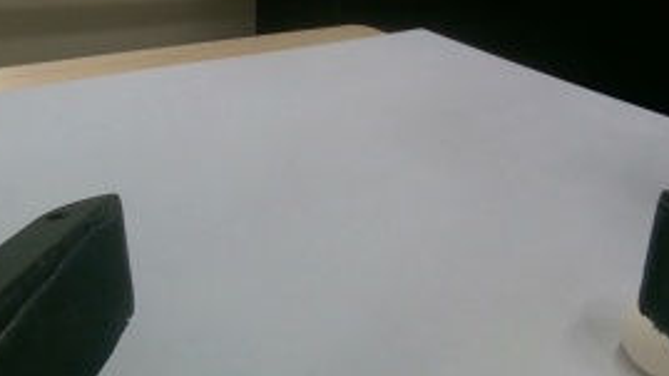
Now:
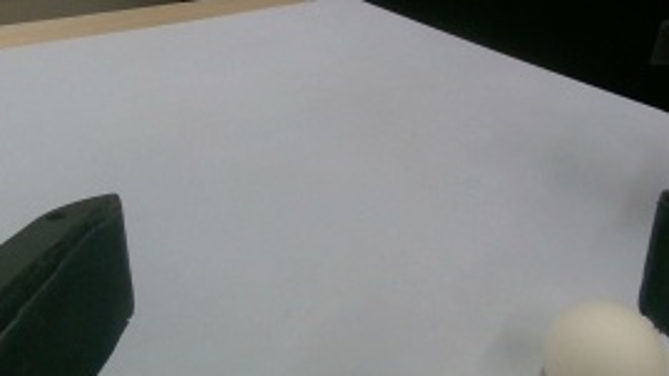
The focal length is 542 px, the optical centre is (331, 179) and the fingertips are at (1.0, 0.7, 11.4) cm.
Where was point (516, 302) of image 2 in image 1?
[593, 293]
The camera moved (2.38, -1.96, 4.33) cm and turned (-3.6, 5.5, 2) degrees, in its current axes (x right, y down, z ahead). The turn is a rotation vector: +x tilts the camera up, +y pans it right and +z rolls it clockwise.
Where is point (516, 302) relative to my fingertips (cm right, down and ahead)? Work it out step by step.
Match in image 1: (593, 293)
Lens distortion: small
Corrected for the turn = (593, 293) rotated by (3.6, -5.5, -2) degrees = (532, 246)
Parallax in y = 246 - 302 = -56 px
Pixels from centre = 246 - 179 = 67 px
Depth = (focal length × move down - pixels from centre × move ahead) / parallax = (542 × (-1.96) - 67 × 4.33) / (-56) = (-1062.32 - 290.11) / (-56) = -1352.43 / (-56) = 24.2 cm
Right of the camera = (x - centre x) × depth / focal length = (516 - 331) × 24.2 / 542 = 8.3 cm
Down from the camera = (y - centre y) × depth / focal length = (302 - 179) × 24.2 / 542 = 5.5 cm
From the fingertips = (right, down, depth) - fingertips = (8.3, 5.5, 24.2) - (1.0, 0.7, 11.4) = (7.3, 4.8, 12.8) cm
If I closed now, would that point be between the fingertips? no
